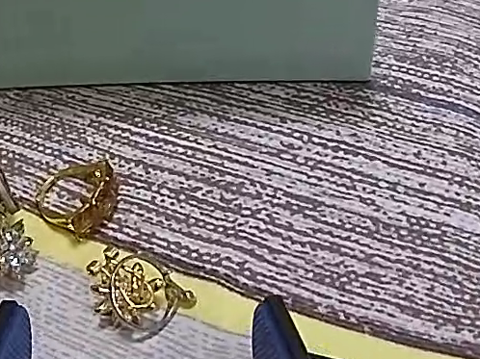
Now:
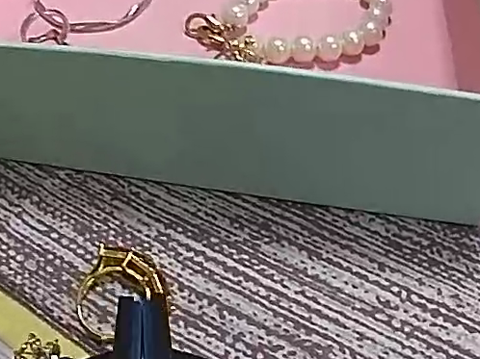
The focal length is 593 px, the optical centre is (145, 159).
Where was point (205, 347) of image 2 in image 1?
[136, 197]
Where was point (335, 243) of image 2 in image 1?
[241, 107]
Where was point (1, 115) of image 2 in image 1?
out of view
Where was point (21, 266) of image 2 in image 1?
out of view
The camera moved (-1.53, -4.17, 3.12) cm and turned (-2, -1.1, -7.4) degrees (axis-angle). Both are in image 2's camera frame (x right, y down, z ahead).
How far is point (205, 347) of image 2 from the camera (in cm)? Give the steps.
Match in image 1: (136, 197)
Lens distortion: too large to triangulate
Depth ~ 14.1 cm
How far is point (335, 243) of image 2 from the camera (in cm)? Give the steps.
Match in image 1: (241, 107)
Lens distortion: too large to triangulate
Depth ~ 15.5 cm
